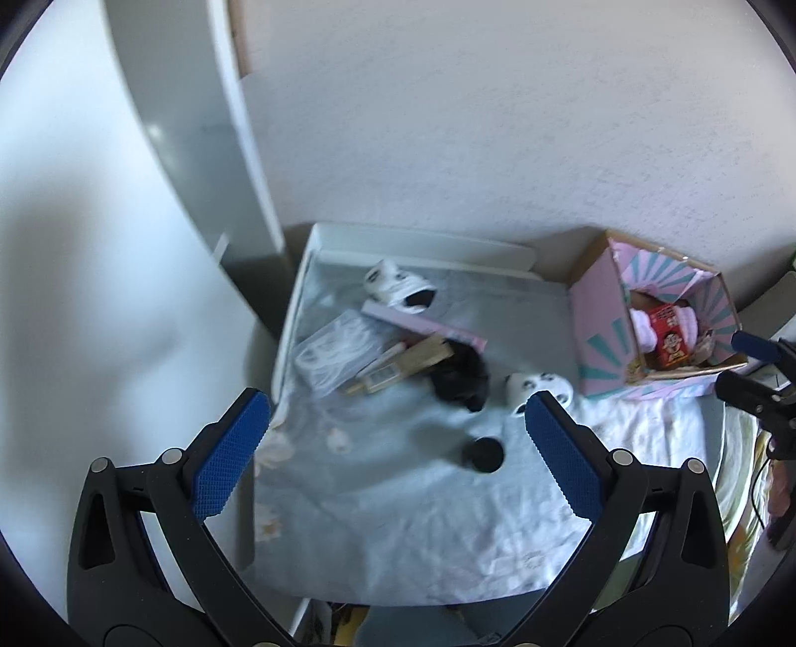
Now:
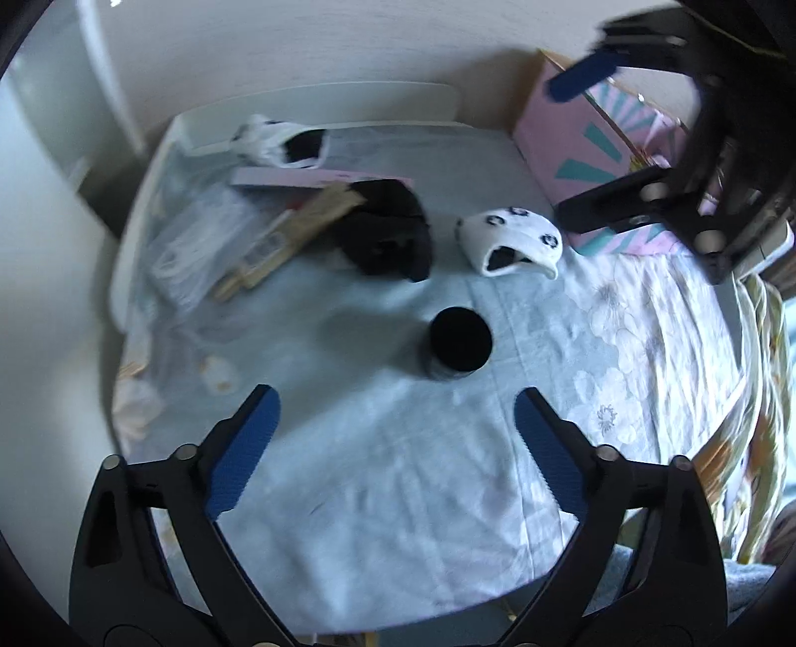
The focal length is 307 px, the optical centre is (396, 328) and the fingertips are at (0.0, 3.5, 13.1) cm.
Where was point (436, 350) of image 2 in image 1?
[471, 457]
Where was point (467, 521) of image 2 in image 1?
[462, 551]
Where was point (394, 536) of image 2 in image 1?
[419, 550]
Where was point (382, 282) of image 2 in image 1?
[452, 407]
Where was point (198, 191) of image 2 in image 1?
[330, 300]
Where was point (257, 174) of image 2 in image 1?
[382, 310]
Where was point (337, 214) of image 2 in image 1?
[433, 362]
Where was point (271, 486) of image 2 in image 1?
[357, 509]
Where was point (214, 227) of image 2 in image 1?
[347, 344]
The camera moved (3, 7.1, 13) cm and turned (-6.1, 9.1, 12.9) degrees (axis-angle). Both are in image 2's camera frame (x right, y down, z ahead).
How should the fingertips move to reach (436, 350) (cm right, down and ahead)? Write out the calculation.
Same point in image 1: (471, 457)
Lens distortion: too large to triangulate
Depth by eye ≈ 16.2 cm
Right of the camera = (x − centre x) × depth / focal length = (436 − 396) × 16.2 / 307 = 2.1 cm
Down from the camera = (y − centre y) × depth / focal length = (350 − 328) × 16.2 / 307 = 1.2 cm
From the fingertips = (right, down, depth) − fingertips = (2.1, 1.2, 16.2) − (0.0, 3.5, 13.1) = (2.1, -2.3, 3.1) cm
If I closed now, would that point be between the fingertips? no
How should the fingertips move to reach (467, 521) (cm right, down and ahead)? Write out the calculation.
Same point in image 1: (462, 551)
Lens distortion: too large to triangulate
Depth by eye ≈ 15.3 cm
Right of the camera ≈ 4.3 cm
Down from the camera ≈ 11.6 cm
From the fingertips = (right, down, depth) − fingertips = (4.3, 11.6, 15.3) − (0.0, 3.5, 13.1) = (4.3, 8.1, 2.2) cm
If I closed now, would that point be between the fingertips? no
